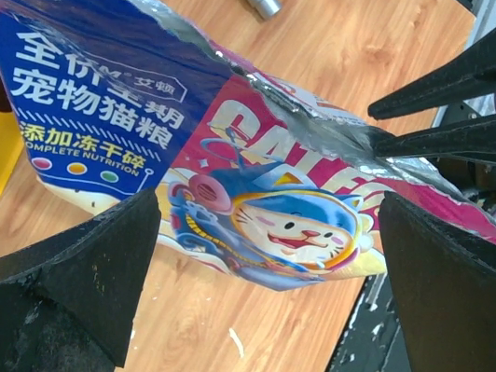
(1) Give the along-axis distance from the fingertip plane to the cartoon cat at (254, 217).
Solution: 0.037 m.
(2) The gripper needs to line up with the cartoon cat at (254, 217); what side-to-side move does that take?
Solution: Left by 0.009 m.
